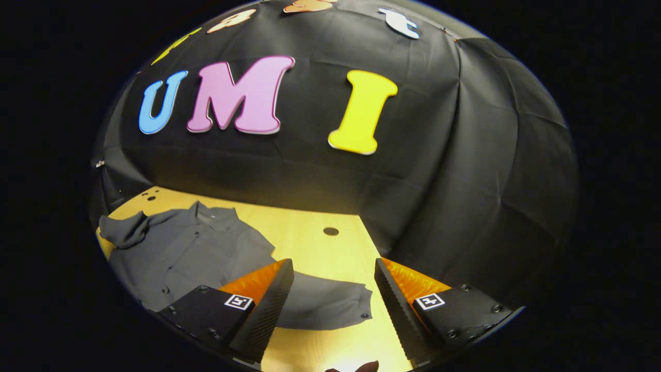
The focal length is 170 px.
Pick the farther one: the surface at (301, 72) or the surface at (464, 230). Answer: surface at (464, 230)
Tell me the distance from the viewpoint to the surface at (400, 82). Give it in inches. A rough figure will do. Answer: 14
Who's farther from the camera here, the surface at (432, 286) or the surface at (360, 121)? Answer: surface at (360, 121)
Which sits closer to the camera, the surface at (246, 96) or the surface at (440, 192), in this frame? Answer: surface at (246, 96)
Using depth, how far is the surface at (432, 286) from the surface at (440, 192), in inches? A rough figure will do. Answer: 20
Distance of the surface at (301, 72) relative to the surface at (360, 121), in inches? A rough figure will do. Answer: 9
